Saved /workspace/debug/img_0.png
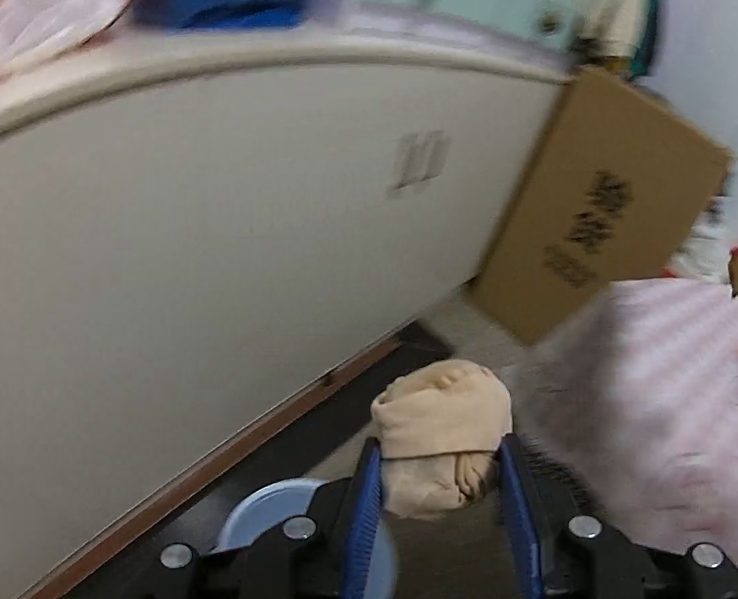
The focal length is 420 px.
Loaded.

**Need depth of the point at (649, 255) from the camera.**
From the look of it, the point at (649, 255) is 0.882 m from the camera.

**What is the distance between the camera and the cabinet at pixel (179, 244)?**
The depth of the cabinet at pixel (179, 244) is 0.453 m.

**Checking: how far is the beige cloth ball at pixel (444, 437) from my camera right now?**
The distance between the lens and the beige cloth ball at pixel (444, 437) is 0.110 m.

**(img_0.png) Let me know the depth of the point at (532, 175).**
Looking through the camera, the point at (532, 175) is about 1.032 m away.

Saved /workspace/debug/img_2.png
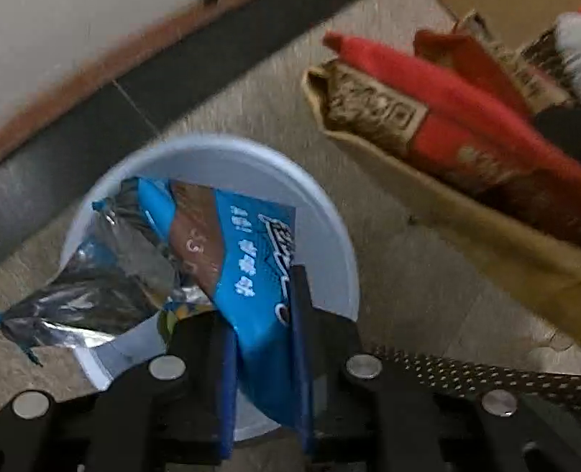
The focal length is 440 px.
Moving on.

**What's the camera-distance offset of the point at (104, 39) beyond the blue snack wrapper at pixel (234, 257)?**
The additional distance from the camera to the point at (104, 39), beyond the blue snack wrapper at pixel (234, 257), is 0.396 m.

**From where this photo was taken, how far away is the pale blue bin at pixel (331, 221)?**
The camera is separated from the pale blue bin at pixel (331, 221) by 0.394 m.

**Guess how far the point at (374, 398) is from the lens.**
Measured from the camera, the point at (374, 398) is 0.076 m away.

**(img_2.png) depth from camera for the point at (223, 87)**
The z-distance from the camera to the point at (223, 87) is 0.667 m.

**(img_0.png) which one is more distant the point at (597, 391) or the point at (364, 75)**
Seen from the camera, of the point at (597, 391) and the point at (364, 75) the further one is the point at (364, 75).

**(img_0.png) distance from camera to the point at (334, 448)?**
Along the camera's viewing axis, the point at (334, 448) is 0.895 m out.

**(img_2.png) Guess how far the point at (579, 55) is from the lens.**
In camera coordinates, the point at (579, 55) has a depth of 0.296 m.

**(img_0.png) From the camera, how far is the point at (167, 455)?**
The point at (167, 455) is at a depth of 0.655 m.

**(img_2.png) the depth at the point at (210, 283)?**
The point at (210, 283) sits 0.096 m from the camera.

